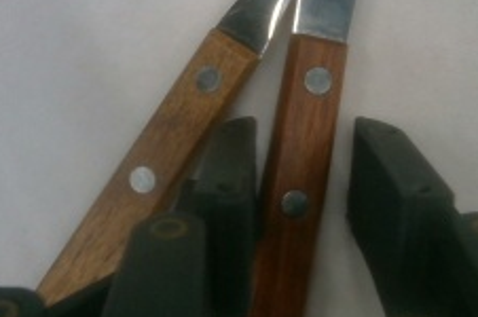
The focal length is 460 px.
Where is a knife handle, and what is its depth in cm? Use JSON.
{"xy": [140, 189], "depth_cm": 10.2}
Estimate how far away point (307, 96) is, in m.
0.100
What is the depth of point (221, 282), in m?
0.071
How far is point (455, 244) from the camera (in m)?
0.064
